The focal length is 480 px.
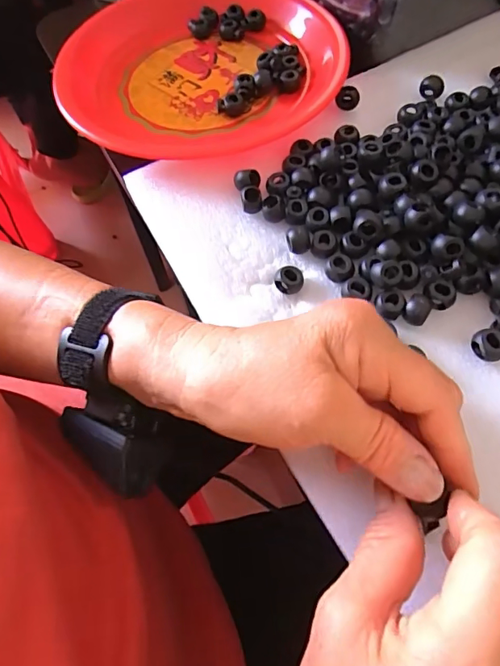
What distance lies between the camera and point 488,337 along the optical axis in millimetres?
266

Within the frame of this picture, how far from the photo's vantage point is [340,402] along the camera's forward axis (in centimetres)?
19.2

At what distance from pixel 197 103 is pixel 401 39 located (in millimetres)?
175

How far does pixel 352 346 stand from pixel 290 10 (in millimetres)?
351

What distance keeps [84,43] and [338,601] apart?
422mm

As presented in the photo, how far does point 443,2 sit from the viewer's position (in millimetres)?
347

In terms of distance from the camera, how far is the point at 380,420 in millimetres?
204

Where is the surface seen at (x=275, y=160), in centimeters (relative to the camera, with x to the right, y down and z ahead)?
(1.9, -13.0, 34.4)

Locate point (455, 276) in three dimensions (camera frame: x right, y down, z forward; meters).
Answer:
(0.120, -0.035, 0.281)

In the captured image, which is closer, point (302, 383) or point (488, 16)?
point (302, 383)

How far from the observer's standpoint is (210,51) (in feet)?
1.258

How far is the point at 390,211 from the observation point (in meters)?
0.297

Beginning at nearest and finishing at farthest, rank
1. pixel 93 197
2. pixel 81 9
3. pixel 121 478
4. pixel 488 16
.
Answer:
pixel 121 478 → pixel 488 16 → pixel 81 9 → pixel 93 197

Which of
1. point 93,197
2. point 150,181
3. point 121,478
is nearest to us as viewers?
point 121,478

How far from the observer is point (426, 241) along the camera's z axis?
288 millimetres

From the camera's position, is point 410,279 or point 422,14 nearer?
point 410,279

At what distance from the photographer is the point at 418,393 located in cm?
20.3

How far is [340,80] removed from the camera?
0.332 m

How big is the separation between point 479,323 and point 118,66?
34.6 centimetres

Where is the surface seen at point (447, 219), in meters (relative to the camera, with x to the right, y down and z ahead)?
(0.123, -0.072, 0.294)

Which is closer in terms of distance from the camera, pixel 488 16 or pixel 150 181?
pixel 150 181

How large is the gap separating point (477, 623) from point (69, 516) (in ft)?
0.604

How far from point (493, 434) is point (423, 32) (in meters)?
0.318
